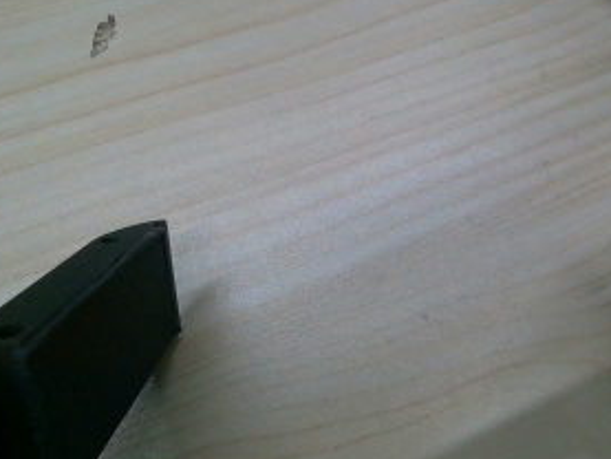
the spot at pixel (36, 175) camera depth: 12 centimetres
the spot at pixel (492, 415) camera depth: 9 centimetres
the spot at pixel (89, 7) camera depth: 14 centimetres
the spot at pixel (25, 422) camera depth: 6 centimetres
